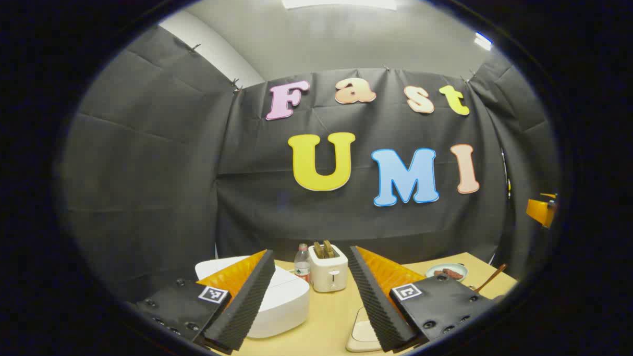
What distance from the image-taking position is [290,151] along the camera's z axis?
904 millimetres

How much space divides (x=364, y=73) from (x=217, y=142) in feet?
3.827

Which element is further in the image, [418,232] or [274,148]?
[274,148]

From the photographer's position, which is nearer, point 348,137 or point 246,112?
point 348,137

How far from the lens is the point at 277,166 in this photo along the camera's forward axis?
0.907 metres

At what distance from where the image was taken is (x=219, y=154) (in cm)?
100.4

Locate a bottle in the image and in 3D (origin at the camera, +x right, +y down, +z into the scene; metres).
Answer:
(302, 264), at (-0.054, 0.401, 0.597)

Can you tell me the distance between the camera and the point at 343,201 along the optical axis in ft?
2.600

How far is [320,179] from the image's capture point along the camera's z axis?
831 mm

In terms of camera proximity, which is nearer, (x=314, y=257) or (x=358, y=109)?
(x=314, y=257)

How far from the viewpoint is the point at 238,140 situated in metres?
1.015

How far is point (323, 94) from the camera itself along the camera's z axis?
941 millimetres

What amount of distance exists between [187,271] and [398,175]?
129.5cm

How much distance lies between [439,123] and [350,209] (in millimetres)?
791

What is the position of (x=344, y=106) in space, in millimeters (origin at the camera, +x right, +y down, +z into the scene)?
(169, -473, 882)

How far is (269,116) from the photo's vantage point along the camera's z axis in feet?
3.280

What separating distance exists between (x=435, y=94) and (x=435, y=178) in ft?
2.229

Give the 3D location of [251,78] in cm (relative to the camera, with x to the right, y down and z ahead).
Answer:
(-118.7, -207.4, 238.1)

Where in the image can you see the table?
[336,321]
